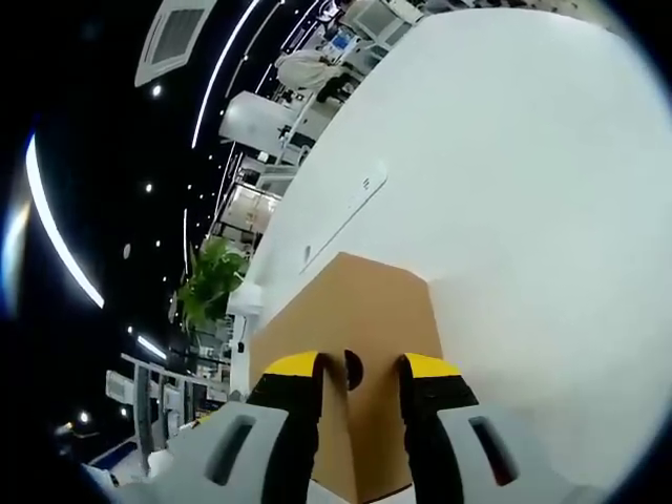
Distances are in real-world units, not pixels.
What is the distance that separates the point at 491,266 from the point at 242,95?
554.9cm

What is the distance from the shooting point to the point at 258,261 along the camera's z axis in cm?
102.9

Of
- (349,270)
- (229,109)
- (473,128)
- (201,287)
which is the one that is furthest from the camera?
(229,109)

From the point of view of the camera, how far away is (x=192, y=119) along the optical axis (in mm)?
3021

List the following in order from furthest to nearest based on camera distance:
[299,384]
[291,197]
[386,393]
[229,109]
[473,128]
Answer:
[229,109] → [291,197] → [473,128] → [386,393] → [299,384]

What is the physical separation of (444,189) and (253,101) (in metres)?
5.355

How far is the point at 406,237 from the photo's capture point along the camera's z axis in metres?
0.226

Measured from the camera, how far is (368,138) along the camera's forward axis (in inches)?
15.13

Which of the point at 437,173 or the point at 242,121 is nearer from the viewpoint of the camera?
the point at 437,173

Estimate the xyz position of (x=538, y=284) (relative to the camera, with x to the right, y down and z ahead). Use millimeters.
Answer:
(122, 18, 104)

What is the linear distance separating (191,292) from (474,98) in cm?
86.8

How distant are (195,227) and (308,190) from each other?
17.860 ft

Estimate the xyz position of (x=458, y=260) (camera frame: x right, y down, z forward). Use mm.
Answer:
(89, 4, 166)

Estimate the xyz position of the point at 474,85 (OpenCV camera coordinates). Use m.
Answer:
(0.155, -0.214, 0.180)

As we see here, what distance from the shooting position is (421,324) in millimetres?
147

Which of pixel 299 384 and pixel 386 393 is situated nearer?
pixel 299 384

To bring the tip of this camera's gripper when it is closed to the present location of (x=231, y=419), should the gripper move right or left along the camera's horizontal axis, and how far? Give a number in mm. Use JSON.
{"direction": "left", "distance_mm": 49}

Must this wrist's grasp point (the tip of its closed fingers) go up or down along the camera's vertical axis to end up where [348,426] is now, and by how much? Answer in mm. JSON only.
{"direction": "down", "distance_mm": 25}

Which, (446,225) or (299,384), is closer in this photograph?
(299,384)

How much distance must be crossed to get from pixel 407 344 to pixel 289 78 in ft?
8.051

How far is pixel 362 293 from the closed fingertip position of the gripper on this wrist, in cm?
3.4

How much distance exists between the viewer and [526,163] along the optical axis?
4.85 inches

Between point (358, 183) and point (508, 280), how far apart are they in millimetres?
289

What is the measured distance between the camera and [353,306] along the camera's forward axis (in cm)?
12.0

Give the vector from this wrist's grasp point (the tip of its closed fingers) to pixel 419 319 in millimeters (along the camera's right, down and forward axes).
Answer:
(39, -10, 22)

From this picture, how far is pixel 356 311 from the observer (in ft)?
0.390

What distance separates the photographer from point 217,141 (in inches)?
157.93
